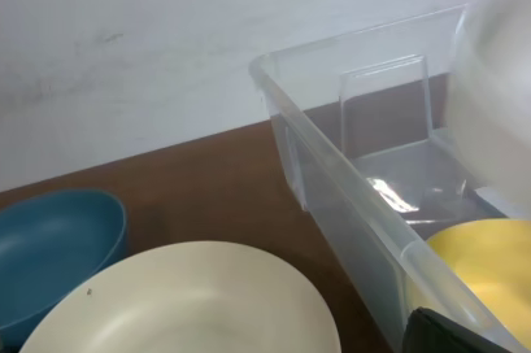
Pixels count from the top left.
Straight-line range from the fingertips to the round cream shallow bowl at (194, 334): 23cm.
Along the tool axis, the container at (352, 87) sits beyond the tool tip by 37cm.
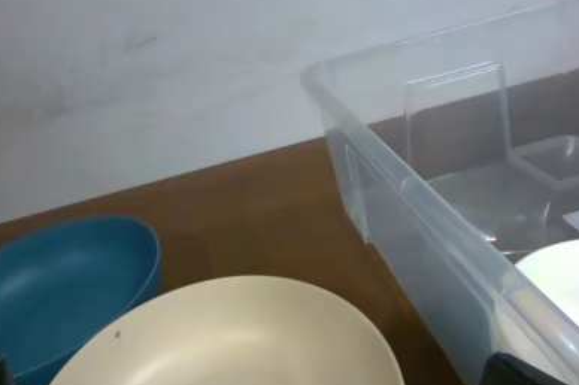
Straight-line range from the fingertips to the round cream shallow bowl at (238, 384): 23cm.
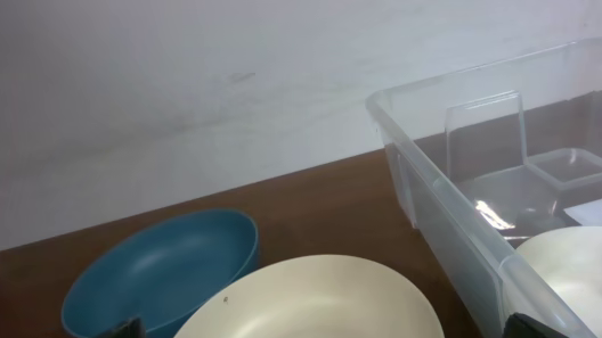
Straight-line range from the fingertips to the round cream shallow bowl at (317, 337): 23cm.
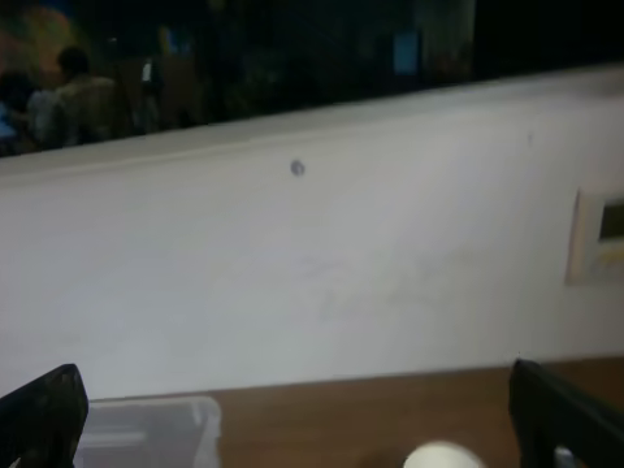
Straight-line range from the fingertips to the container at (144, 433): 44cm.
